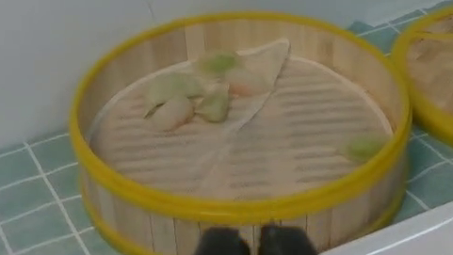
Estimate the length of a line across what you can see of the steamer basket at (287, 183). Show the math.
Actual size ≈ 24.2 cm
Edge pixels: (79, 164), (410, 107)
Size in the image = √((410 − 79)² + (164 − 107)²) = 336 px
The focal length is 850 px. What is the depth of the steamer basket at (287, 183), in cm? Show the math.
Distance = focal length × actual size / size in the image = 850 × 24.2 / 336 = 61.2 cm
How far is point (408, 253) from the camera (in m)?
0.577
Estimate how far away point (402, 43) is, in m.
0.788
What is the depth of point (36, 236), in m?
0.627
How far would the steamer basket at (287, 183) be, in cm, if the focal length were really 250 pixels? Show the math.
Distance = focal length × actual size / size in the image = 250 × 24.2 / 336 = 18.0 cm
